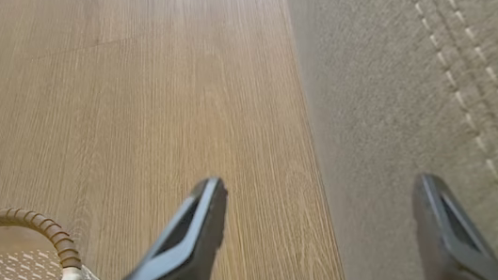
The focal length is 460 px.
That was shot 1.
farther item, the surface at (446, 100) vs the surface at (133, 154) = The surface at (133, 154).
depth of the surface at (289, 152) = 49.9 cm.
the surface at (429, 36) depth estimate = 11.1 cm.
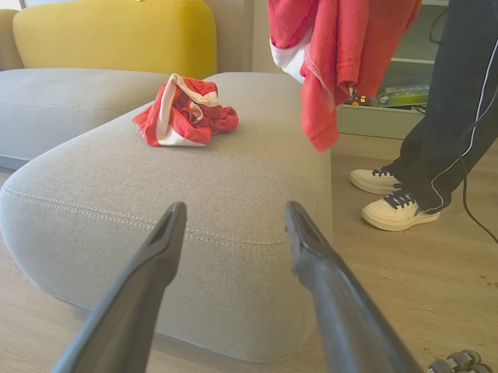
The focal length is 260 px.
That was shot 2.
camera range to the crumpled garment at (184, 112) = 42.8 cm.
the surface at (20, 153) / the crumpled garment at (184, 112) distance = 88.9 cm.
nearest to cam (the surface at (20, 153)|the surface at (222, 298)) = The surface at (222, 298).
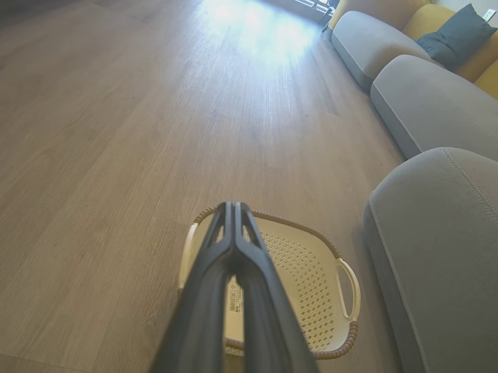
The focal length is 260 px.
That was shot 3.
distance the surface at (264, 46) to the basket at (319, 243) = 163.6 cm.
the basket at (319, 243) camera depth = 52.7 cm.
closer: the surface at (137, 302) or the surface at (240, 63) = The surface at (137, 302).
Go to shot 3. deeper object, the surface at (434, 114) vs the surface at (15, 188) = The surface at (434, 114).
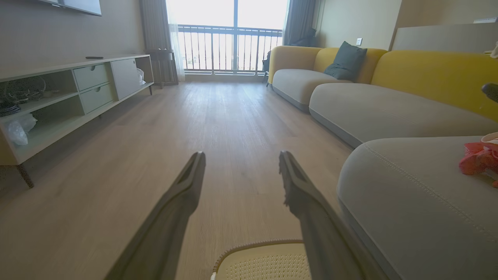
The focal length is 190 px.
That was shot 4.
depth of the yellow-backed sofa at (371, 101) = 113.2 cm.
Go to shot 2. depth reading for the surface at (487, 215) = 91.0 cm.
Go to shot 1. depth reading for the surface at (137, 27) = 66.5 cm.
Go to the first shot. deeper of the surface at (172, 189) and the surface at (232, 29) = The surface at (232, 29).
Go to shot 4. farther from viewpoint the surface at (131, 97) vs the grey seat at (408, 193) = The surface at (131, 97).
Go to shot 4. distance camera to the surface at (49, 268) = 54.2 cm.
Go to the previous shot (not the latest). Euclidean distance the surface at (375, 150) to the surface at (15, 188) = 134.5 cm.
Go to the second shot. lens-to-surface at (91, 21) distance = 114.4 cm.
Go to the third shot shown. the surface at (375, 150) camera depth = 124.1 cm.
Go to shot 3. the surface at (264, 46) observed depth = 174.3 cm.
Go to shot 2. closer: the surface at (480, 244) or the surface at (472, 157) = The surface at (472, 157).
